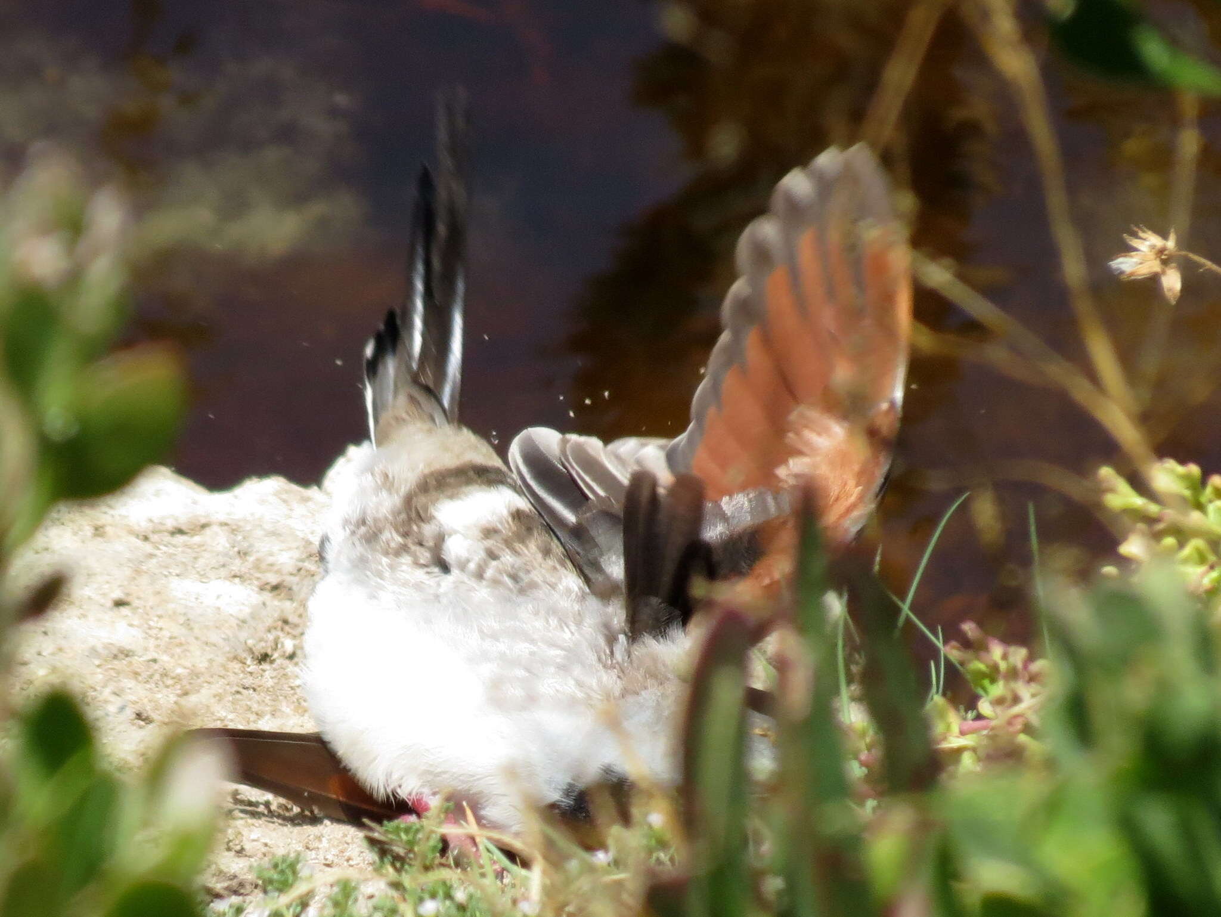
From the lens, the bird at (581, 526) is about 39cm away.
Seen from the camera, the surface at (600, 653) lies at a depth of 37cm.
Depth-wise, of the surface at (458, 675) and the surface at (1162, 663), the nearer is the surface at (1162, 663).
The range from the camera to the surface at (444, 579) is 40cm.
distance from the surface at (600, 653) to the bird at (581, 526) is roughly 3cm
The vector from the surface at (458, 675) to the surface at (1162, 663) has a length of 21cm.
